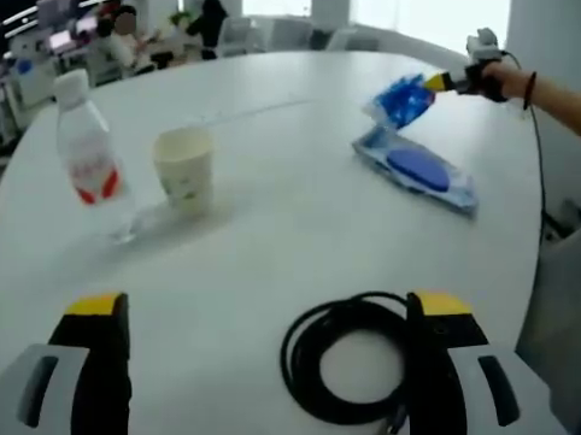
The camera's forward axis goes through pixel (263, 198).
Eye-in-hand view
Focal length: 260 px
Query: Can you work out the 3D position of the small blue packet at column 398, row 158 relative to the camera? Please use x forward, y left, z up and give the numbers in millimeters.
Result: (355, -203, 44)
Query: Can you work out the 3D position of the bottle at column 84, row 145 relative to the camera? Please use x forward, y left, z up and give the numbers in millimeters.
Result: (167, 146, 34)
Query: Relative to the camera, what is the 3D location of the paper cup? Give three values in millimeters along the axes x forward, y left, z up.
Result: (255, 88, 38)
